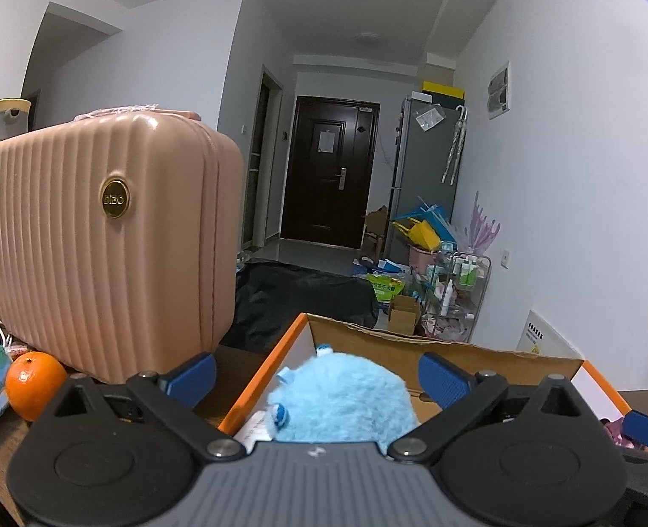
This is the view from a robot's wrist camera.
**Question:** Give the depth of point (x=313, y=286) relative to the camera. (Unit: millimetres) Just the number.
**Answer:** 1017

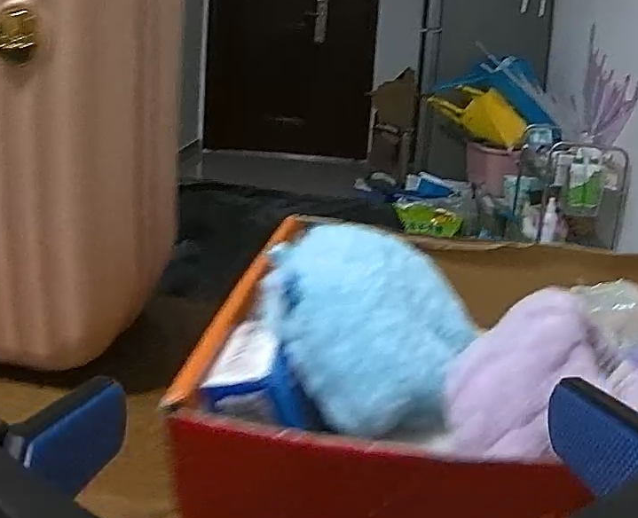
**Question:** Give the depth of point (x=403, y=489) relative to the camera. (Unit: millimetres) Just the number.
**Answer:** 189

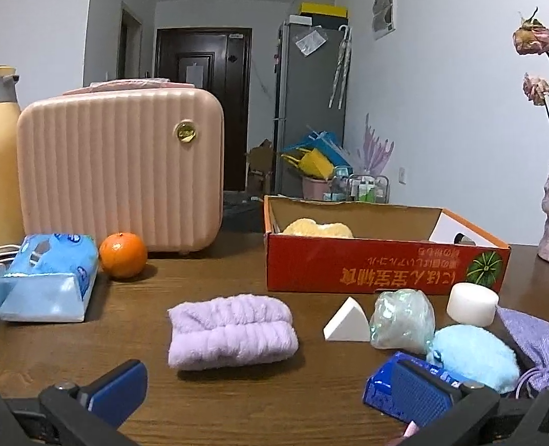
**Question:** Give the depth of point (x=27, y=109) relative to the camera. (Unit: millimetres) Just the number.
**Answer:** 438

